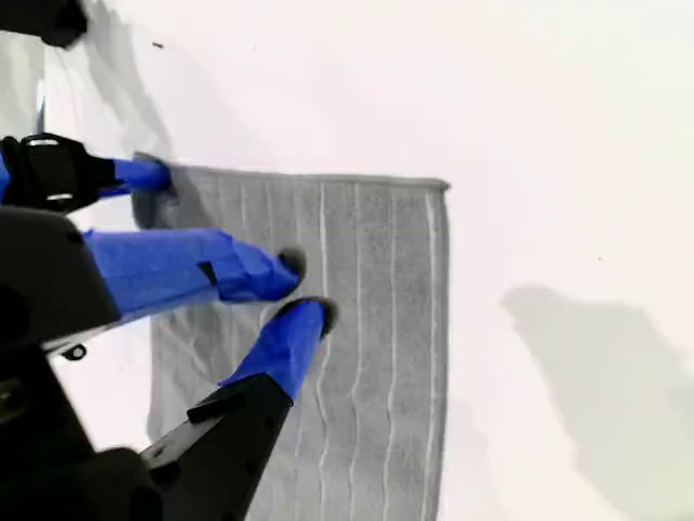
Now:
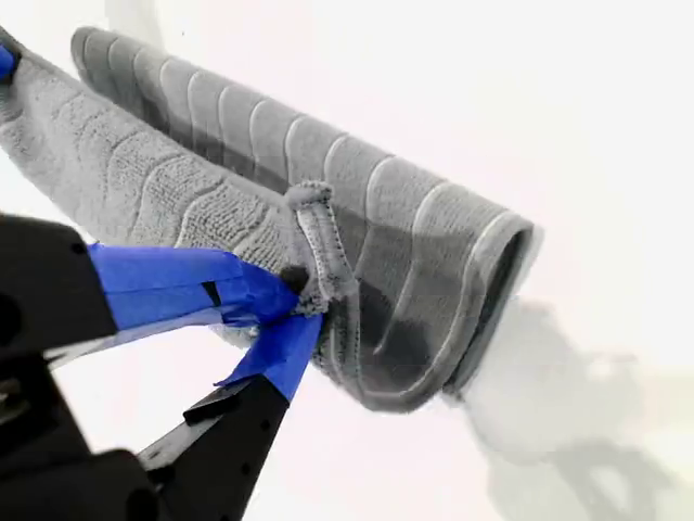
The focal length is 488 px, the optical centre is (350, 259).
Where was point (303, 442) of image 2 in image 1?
out of view
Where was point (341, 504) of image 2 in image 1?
out of view
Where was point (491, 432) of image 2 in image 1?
out of view
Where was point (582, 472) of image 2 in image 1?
out of view
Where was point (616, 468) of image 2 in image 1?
out of view
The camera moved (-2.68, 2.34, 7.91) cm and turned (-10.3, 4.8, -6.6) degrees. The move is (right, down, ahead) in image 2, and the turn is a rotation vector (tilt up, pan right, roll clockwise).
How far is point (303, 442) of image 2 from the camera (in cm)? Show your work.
Same point in image 1: out of view, so can't triangulate
Estimated depth ≈ 28.3 cm
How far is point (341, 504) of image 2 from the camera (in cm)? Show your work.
Same point in image 1: out of view, so can't triangulate
Estimated depth ≈ 26.6 cm
